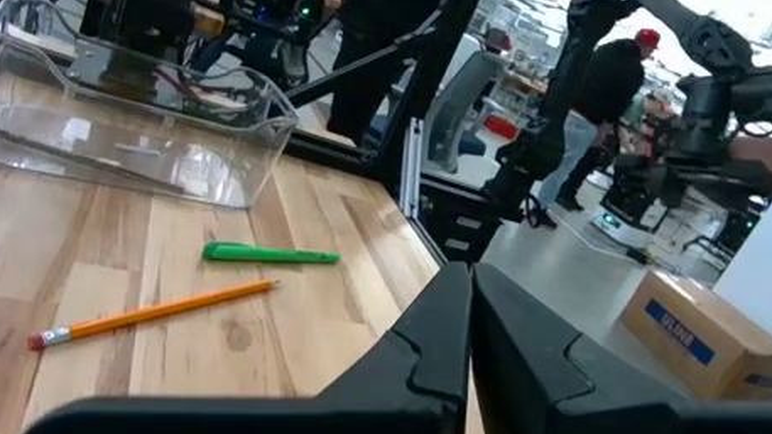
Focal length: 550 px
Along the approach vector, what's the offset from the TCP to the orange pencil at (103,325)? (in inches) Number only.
7.3
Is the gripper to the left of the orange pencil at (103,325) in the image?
No
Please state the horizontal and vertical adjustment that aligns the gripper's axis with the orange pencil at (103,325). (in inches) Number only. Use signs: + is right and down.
[-8.2, 5.2]
